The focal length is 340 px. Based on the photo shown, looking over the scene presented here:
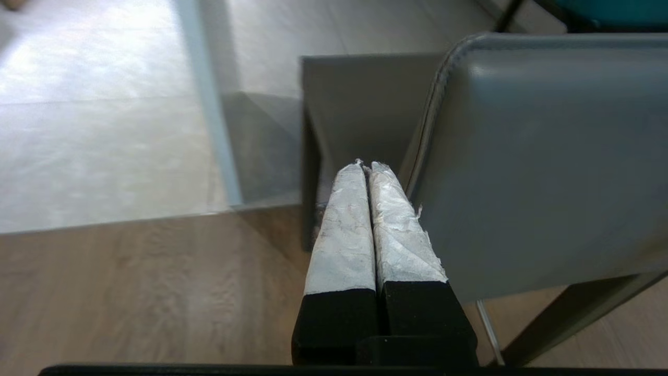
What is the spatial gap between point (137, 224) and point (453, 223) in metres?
1.016

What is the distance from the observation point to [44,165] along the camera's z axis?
1107 mm

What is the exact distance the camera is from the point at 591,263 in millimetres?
314

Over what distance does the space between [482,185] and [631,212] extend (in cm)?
15.1

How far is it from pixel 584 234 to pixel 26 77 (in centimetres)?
191.7

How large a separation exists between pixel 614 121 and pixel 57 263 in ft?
3.819

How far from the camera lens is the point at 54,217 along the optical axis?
98.5 cm

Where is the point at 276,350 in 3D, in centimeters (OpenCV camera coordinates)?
(-13.4, 37.9, 81.0)

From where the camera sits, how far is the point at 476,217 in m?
0.205

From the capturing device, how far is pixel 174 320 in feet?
2.731

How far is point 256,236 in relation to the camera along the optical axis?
3.271 ft

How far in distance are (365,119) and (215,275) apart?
660mm

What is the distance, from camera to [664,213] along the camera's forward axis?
253mm

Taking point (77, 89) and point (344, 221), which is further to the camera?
point (77, 89)

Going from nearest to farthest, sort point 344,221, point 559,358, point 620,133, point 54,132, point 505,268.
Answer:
point 344,221 < point 620,133 < point 505,268 < point 559,358 < point 54,132

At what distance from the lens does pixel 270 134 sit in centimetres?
128.0

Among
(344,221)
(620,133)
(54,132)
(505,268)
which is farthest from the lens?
(54,132)

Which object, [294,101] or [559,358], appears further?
[294,101]

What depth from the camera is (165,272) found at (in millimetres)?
907

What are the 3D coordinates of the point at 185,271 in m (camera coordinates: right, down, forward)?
(-0.396, 0.215, 0.911)

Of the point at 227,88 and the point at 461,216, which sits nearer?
the point at 461,216

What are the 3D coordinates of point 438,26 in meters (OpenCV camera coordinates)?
(0.622, -0.972, 1.986)

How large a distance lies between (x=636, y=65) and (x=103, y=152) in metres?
1.374
